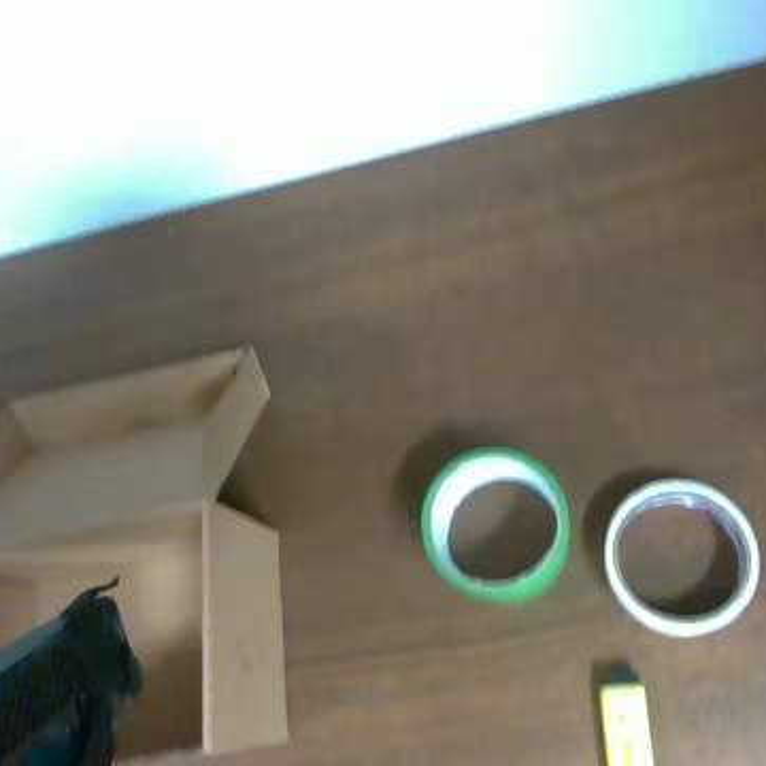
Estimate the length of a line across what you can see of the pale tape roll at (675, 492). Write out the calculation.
Real span ~ 9.3 cm
Opposite edges: (681, 479), (681, 637)
Span in pixels = 637 - 479 = 158 px
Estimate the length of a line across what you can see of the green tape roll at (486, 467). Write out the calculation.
Real span ~ 9.2 cm
Opposite edges: (495, 447), (495, 601)
Span in pixels = 601 - 447 = 154 px
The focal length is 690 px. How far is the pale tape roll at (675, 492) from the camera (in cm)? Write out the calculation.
Depth = focal length * real span / span in pixels = 690 * 9.3 / 158 = 40.6 cm
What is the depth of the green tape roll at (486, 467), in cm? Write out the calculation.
Depth = focal length * real span / span in pixels = 690 * 9.2 / 154 = 41.2 cm
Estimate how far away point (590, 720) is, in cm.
41.3
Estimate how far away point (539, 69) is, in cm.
55.8
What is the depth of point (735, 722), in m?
0.401
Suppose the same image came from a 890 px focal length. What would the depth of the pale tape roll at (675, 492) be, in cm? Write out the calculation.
Depth = focal length * real span / span in pixels = 890 * 9.3 / 158 = 52.4 cm
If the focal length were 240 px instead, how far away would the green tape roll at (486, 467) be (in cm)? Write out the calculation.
Depth = focal length * real span / span in pixels = 240 * 9.2 / 154 = 14.3 cm
